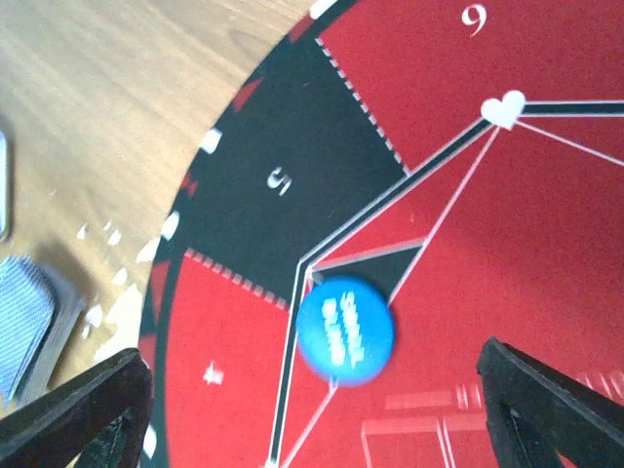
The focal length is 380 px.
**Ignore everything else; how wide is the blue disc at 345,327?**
~47 mm

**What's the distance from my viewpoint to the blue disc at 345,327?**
~177 mm

